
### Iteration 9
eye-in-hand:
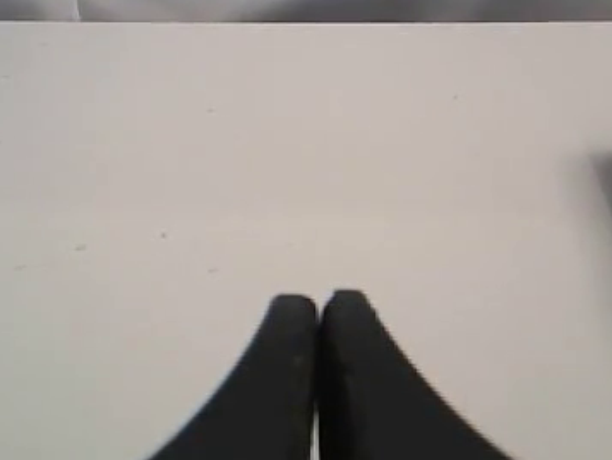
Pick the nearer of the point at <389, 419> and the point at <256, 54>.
The point at <389, 419>.

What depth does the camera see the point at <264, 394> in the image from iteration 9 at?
Approximately 0.088 meters.

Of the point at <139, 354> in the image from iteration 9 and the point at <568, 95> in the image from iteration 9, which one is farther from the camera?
The point at <568, 95> in the image from iteration 9.


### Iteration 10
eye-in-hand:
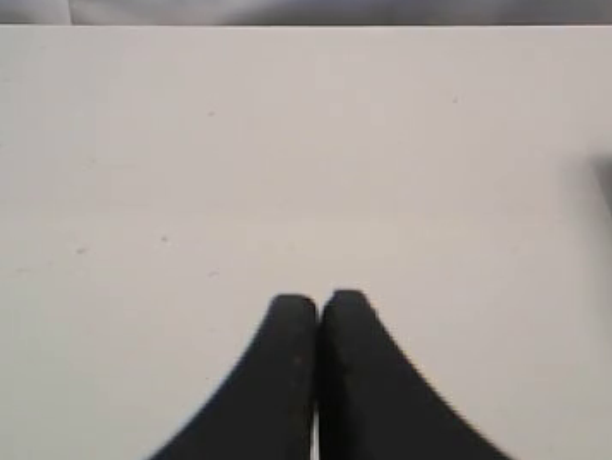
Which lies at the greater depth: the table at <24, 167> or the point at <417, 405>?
The table at <24, 167>.

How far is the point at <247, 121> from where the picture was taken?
Approximately 0.557 meters.

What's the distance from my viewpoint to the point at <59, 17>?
Approximately 0.865 meters.

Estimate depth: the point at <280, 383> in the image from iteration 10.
Approximately 0.090 meters.

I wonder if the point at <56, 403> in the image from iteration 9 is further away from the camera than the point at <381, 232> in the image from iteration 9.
No.

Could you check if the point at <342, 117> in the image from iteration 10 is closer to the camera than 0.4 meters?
No.

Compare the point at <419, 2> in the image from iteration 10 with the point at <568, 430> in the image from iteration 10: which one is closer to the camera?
The point at <568, 430> in the image from iteration 10.

